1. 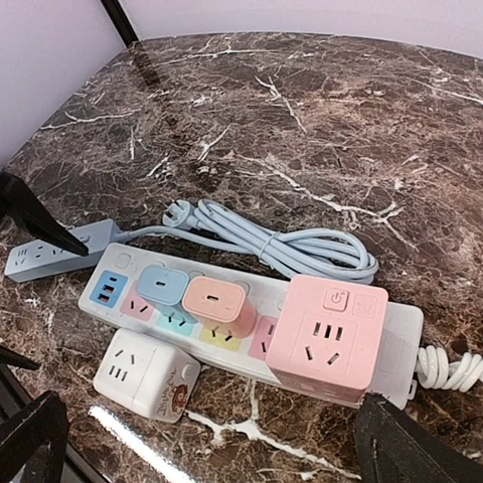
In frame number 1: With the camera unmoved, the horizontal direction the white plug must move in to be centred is right.
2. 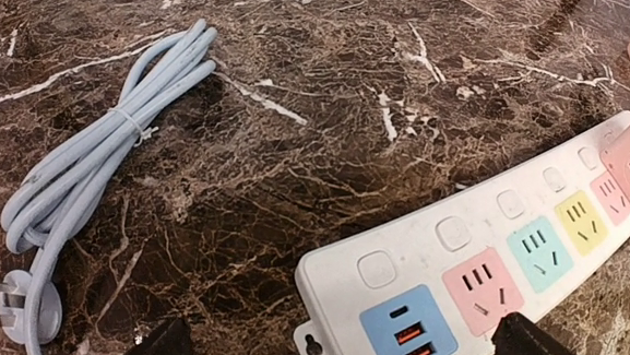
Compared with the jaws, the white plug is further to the left in the image.
